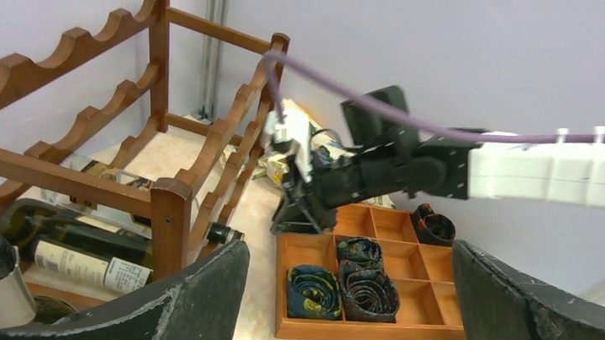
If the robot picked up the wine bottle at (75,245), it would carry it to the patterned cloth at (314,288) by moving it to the right in the frame.
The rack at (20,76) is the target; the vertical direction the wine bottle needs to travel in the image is up.
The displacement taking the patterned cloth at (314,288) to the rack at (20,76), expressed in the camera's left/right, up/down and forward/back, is 0.28 m left, 0.25 m up and 0.16 m back.
